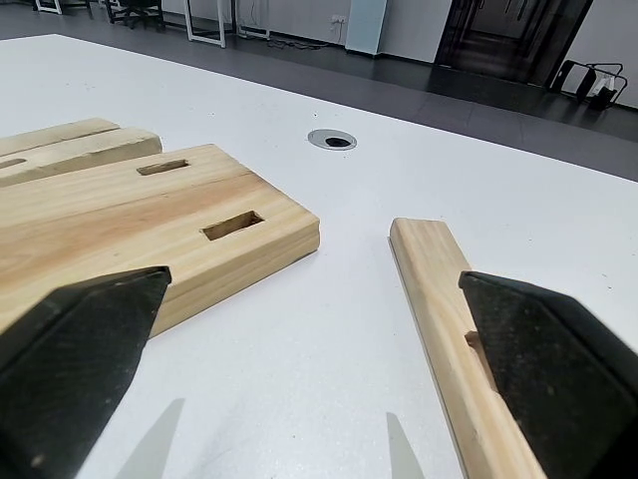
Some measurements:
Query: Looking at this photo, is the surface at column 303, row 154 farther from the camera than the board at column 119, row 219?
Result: yes
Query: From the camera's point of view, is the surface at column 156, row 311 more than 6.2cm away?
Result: yes
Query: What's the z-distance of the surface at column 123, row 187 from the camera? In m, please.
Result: 0.196
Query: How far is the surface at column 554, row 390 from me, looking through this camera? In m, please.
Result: 0.060
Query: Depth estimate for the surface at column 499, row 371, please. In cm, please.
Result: 7.7
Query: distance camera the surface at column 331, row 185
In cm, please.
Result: 27.6
